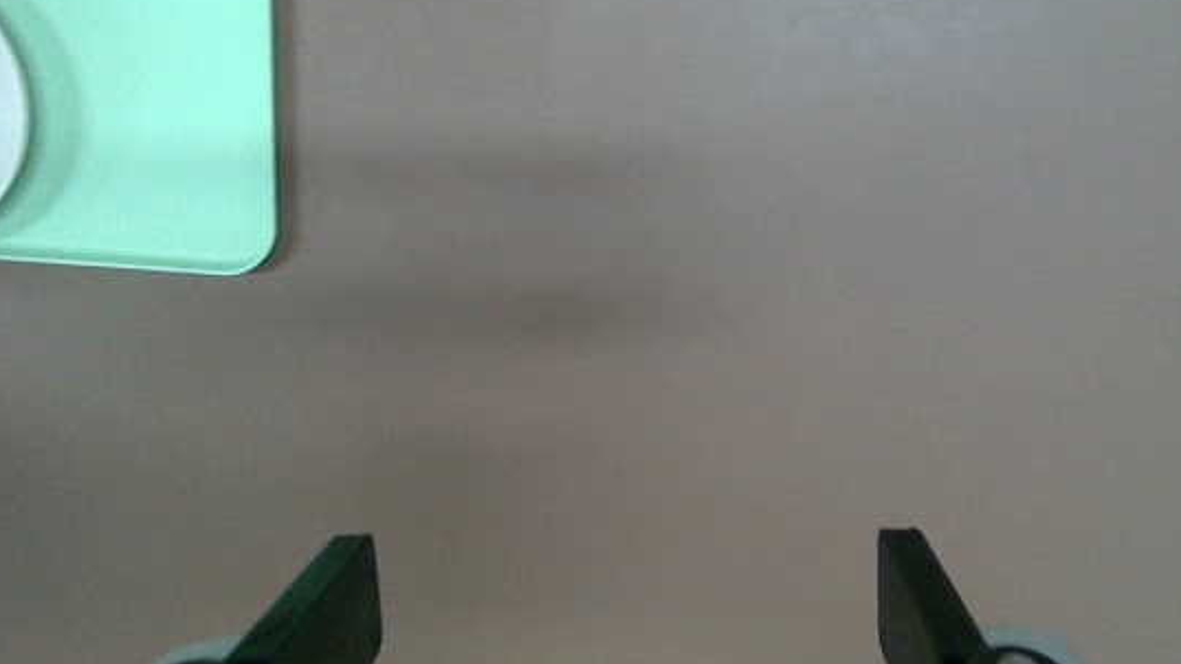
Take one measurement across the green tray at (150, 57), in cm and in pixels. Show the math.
Real span: about 16.8 cm
Edges: (18, 57), (271, 57)
Apparent span = 271 - 18 = 253 px
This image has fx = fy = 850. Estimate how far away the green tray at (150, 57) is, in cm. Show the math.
Depth = focal length * real span / apparent span = 850 * 16.8 / 253 = 56.4 cm
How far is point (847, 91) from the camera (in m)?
0.546
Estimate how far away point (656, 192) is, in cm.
56.1
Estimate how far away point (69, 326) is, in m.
0.590
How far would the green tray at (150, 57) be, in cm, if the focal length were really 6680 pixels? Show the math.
Depth = focal length * real span / apparent span = 6680 * 16.8 / 253 = 443.6 cm
